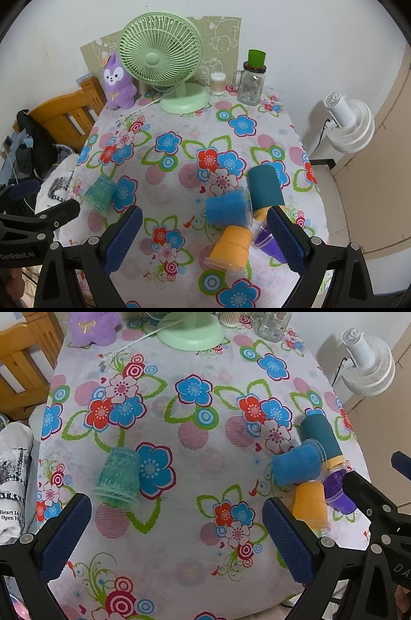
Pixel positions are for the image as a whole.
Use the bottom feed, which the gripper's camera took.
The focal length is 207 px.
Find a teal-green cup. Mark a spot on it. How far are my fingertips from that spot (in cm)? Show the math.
Where the fingertips would meet: at (174, 489), depth: about 13.1 cm
Teal-green cup: at (116, 476), depth: about 26.5 cm
Forward = object depth - fingertip depth = 26.5 - 13.1 = 13.4 cm
Right of the fingertips: about -7.7 cm
Down from the fingertips: about 1.9 cm
Distance = sqrt(forward^2 + right^2 + down^2) = sqrt(13.4^2 + (-7.7)^2 + 1.9^2) = 15.6 cm
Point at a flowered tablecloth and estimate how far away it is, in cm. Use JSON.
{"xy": [193, 410], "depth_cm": 38.2}
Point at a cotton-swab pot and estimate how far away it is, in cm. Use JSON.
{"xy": [228, 312], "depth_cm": 46.5}
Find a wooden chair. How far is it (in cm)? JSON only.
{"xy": [20, 366], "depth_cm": 50.7}
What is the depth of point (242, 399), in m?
0.397
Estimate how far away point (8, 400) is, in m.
0.619
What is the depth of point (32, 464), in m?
0.492
